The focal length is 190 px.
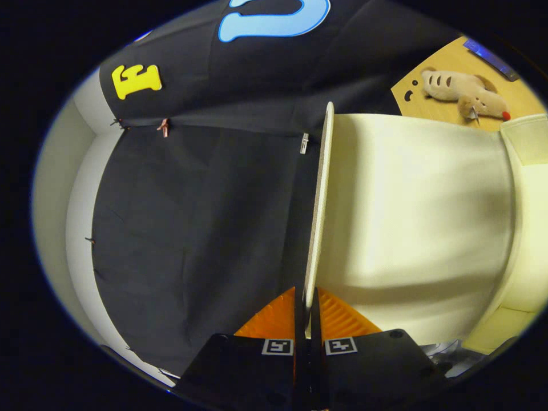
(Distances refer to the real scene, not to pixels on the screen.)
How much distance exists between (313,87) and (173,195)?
760 millimetres

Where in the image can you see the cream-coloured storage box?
(422,217)

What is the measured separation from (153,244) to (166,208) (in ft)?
0.598

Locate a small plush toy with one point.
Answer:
(467, 93)

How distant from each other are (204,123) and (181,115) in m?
0.144

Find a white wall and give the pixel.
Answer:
(59, 200)

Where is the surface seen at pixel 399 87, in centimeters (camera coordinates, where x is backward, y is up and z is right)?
(-42.8, 51.1, 41.9)

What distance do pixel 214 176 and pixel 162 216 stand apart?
29.8 cm

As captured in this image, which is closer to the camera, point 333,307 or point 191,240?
point 333,307

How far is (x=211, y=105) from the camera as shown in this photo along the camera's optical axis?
27.90 inches

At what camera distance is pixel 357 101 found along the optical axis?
61.8cm

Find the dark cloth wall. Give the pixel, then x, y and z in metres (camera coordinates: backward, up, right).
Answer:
(193, 200), at (-0.723, 0.025, -0.332)

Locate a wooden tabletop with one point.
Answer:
(450, 63)

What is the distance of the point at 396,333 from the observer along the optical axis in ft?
0.165

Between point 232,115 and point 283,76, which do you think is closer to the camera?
point 283,76

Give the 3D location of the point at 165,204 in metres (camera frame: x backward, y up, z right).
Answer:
(-0.707, 0.009, -0.469)

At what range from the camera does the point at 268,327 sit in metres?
0.080

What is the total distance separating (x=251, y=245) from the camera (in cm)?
70.3

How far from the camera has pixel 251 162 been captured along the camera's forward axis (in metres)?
0.782

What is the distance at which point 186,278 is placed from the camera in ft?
2.110

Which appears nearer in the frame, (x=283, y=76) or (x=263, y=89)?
(x=283, y=76)

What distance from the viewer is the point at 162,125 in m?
0.764
